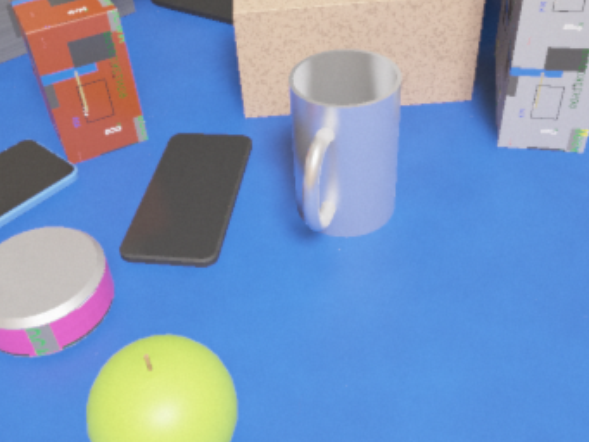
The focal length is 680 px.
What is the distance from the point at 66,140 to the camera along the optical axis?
21.18 inches

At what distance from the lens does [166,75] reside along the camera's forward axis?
653 millimetres

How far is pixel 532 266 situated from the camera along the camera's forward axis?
0.448m

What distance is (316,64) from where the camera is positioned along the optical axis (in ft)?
1.495

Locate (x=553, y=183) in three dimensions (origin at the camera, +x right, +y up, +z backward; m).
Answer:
(0.190, 0.028, -0.506)

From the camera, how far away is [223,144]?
0.551 m

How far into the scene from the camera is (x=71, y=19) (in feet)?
1.590

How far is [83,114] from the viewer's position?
0.532 m

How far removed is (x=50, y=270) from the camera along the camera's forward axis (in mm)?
418

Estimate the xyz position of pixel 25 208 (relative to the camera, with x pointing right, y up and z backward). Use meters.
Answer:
(-0.203, 0.010, -0.510)

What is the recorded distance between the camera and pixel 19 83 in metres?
0.656

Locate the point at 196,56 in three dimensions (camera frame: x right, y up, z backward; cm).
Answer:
(-9.9, 16.5, -67.7)
